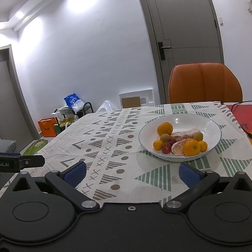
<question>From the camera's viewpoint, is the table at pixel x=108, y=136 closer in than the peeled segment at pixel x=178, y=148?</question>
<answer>no</answer>
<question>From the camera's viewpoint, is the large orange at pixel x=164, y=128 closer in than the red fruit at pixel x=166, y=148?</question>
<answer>no</answer>
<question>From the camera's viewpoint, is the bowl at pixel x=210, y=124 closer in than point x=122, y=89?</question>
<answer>yes</answer>
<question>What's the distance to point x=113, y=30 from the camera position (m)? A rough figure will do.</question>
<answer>1.58 meters</answer>
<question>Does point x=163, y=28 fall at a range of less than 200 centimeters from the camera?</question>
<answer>yes</answer>
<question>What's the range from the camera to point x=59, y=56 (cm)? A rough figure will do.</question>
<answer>191 centimeters</answer>
